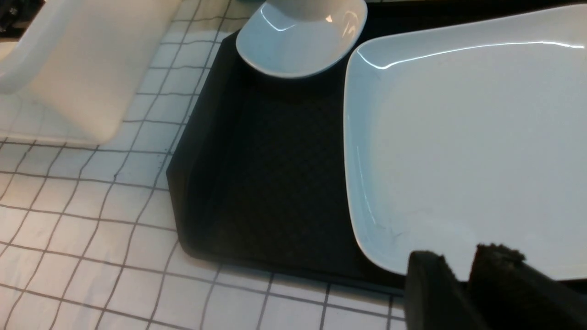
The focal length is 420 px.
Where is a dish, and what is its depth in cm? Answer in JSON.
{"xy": [298, 41], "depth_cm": 46.9}
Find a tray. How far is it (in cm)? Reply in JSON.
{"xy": [274, 183], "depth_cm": 39.2}
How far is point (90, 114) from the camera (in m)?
0.436
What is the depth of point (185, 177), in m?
0.382
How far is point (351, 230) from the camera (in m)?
0.350
